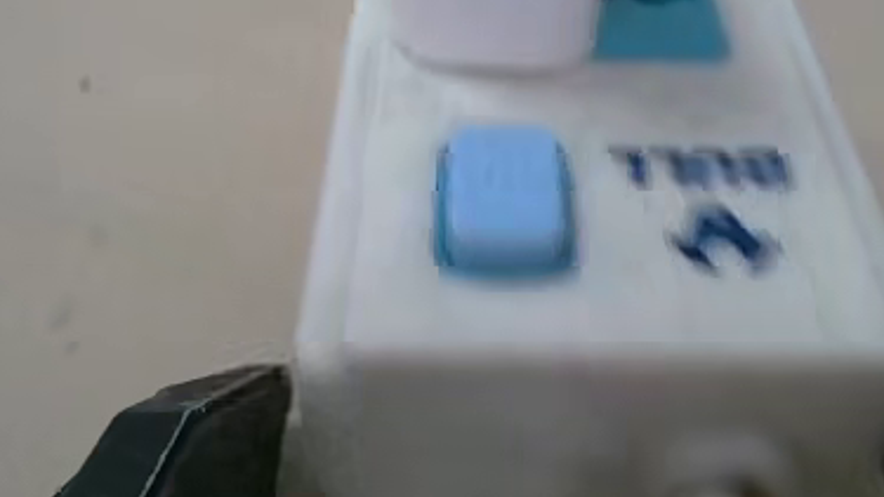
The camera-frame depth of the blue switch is 0.09 m.
